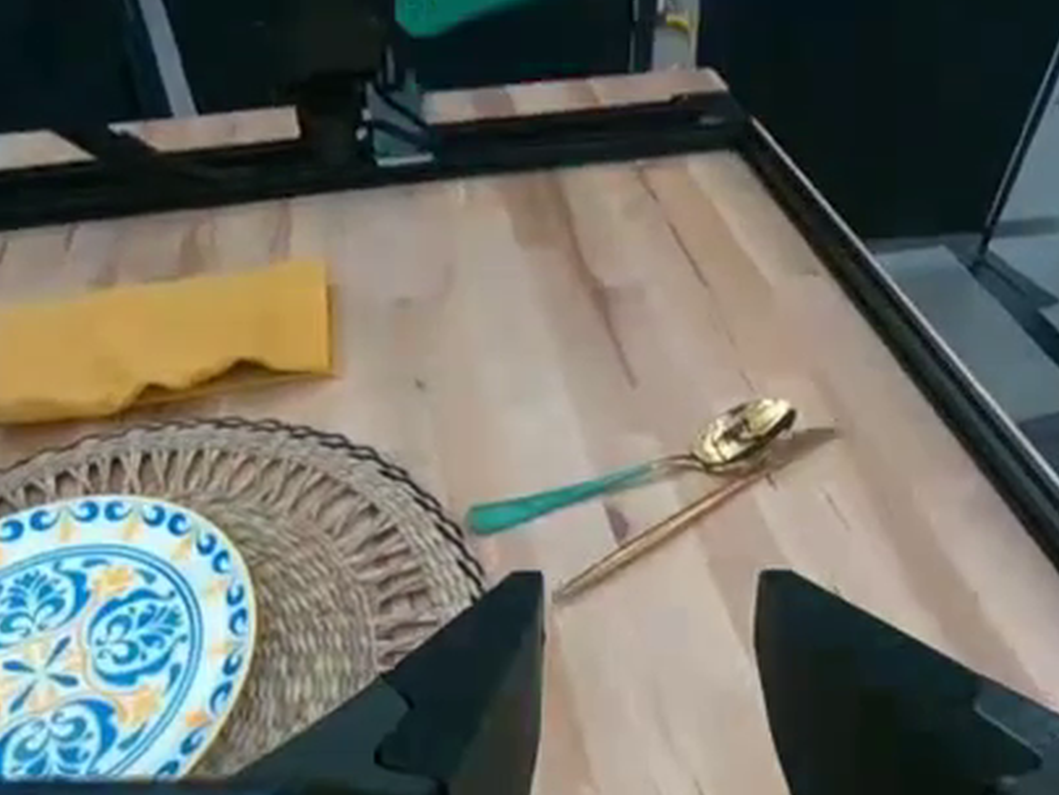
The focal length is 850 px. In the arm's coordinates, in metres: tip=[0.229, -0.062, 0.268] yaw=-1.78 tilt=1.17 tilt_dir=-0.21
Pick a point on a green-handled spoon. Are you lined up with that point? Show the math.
Green-handled spoon: pixel (626, 472)
Going straight down, the gripper lands: below the picture
Gap right in the picture ≈ 0.021 m
Gap up in the picture ≈ 0.291 m
Picture right, in the arm's axes = (cos(yaw), sin(yaw)) = (cos(-1.78), sin(-1.78)) = (-0.208, -0.978)
Picture up, in the arm's axes = (-sin(yaw), cos(yaw)) = (0.978, -0.208)
Move = gap right × picture right + gap up × picture up = 0.021 × (-0.208, -0.978) + 0.291 × (0.978, -0.208) = (0.280, -0.081) m
New position = tip + move = (0.229, -0.062) + (0.280, -0.081) = (0.509, -0.143) m
Distance to move = √(0.280² + (-0.081)²) = 0.291 m
Lined up (within 0.02 m)? 0.291 ≥ 0.02, so no
